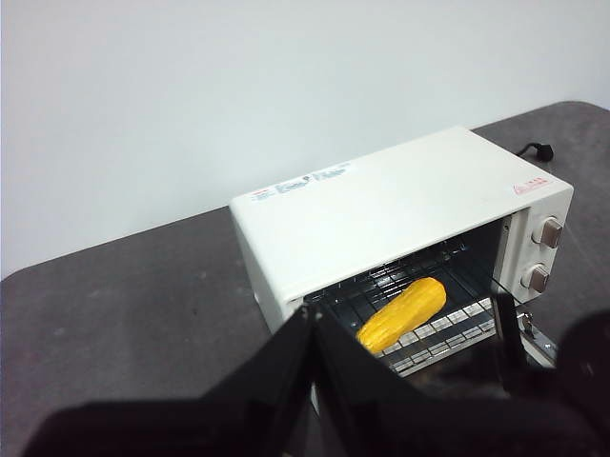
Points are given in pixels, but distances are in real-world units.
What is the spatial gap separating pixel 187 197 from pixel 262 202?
389 mm

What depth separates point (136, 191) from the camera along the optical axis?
0.831 meters

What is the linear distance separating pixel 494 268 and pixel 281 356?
1.664ft

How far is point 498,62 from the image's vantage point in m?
0.935

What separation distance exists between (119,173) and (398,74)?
572 mm

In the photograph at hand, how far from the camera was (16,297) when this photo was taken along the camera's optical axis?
0.773m

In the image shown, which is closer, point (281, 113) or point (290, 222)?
point (290, 222)

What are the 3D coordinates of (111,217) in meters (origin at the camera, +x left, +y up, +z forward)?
(0.389, 0.022, 0.844)

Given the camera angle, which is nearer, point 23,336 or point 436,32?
point 23,336

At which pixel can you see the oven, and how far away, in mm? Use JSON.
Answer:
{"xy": [381, 204], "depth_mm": 501}

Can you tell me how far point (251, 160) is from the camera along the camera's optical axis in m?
0.872

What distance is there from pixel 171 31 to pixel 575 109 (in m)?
0.916

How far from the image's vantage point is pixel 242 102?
2.615 feet

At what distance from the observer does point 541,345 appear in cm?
55.1

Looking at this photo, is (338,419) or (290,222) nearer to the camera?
(338,419)

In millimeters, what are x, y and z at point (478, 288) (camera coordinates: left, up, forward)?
(-211, -75, 551)

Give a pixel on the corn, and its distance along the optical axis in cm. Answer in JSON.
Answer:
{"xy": [402, 312], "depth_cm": 48.3}

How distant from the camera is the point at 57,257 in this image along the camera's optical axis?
851 mm

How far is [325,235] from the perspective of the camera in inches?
18.53
